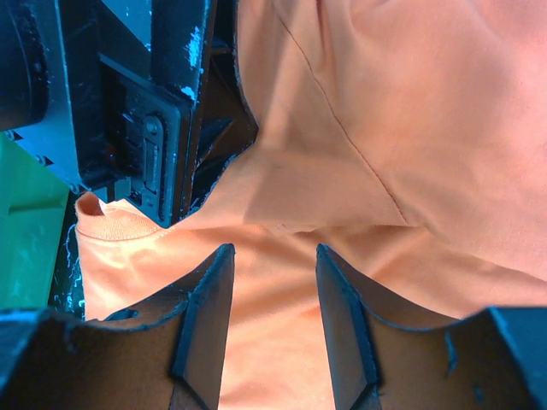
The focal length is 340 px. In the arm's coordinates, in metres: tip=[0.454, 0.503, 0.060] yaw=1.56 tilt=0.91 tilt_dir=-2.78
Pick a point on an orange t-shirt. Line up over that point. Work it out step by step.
Orange t-shirt: at (397, 155)
Spot straight below the gripper: (305, 240)
Error right in the picture ≈ 0.049 m
Error up in the picture ≈ 0.045 m
Picture right, in the arm's axes = (cos(yaw), sin(yaw)) = (cos(1.56), sin(1.56)) = (0.011, 1.000)
Picture up, in the arm's axes = (-sin(yaw), cos(yaw)) = (-1.000, 0.011)
Move = error right × picture right + error up × picture up = 0.049 × (0.011, 1.000) + 0.045 × (-1.000, 0.011) = (-0.044, 0.049) m
New position = tip + move = (0.454, 0.503) + (-0.044, 0.049) = (0.410, 0.552) m
Distance to move = √((-0.044)² + 0.049²) = 0.066 m
Lined up before the move (within 0.02 m)? 0.066 ≥ 0.02, so no
